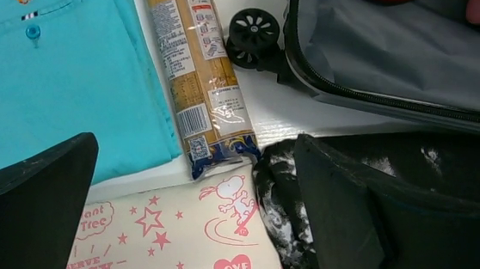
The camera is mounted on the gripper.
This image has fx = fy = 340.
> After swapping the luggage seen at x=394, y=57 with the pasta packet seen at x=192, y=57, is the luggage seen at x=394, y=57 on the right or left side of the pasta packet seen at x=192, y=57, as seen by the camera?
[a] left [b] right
[a]
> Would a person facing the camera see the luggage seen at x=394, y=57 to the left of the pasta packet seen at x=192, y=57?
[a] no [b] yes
[b]
